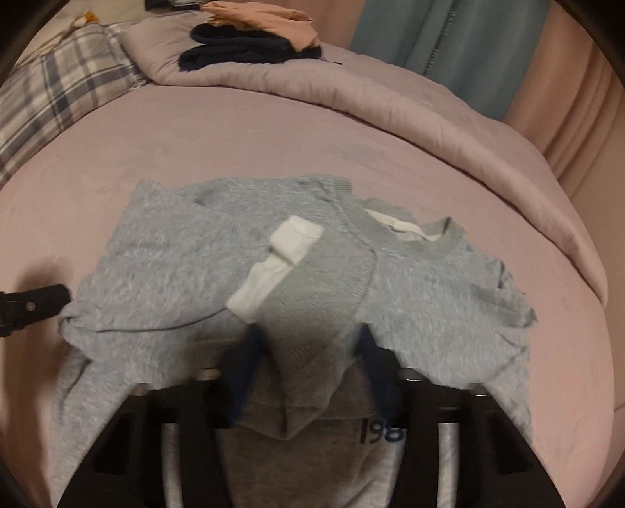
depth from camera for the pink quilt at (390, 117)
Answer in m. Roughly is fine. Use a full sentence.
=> Judging by eye, the pink quilt at (390, 117) is 0.35 meters from the camera.
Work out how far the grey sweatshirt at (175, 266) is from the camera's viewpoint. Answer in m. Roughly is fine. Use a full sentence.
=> The depth of the grey sweatshirt at (175, 266) is 0.14 meters.
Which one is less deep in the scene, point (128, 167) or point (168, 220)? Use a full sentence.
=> Out of point (128, 167) and point (168, 220), closest to the camera is point (168, 220).
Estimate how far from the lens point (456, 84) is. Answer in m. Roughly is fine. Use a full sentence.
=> Point (456, 84) is at a depth of 0.71 meters.
